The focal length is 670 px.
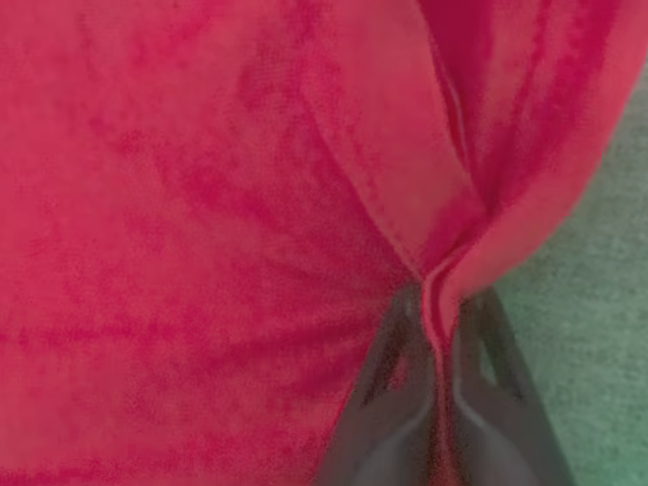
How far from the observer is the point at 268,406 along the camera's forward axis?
10.1cm

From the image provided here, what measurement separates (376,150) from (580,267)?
3.2cm

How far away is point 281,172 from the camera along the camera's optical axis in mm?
95

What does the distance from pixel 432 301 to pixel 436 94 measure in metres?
0.027

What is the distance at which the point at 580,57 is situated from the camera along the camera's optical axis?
0.080 meters

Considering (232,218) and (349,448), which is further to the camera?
(232,218)

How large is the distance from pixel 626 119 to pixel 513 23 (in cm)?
2.0

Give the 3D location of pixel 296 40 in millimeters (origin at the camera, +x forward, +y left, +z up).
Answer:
(92, 4, 28)

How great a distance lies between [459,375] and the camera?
79 mm

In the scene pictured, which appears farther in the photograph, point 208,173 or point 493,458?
point 208,173

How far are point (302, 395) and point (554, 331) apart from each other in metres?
0.037

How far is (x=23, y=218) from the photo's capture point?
0.359ft

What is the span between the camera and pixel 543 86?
8.3 cm

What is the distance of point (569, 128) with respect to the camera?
8.1 centimetres

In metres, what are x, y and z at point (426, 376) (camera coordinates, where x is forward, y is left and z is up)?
(0.079, -0.012, -0.016)

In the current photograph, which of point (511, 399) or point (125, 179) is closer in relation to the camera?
point (511, 399)

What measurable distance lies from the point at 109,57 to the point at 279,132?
0.028m

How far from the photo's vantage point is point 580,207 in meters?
0.086

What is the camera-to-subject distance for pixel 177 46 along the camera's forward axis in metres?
0.097

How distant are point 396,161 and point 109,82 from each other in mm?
45

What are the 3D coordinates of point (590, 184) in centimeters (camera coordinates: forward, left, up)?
(8.5, -3.6, 0.8)
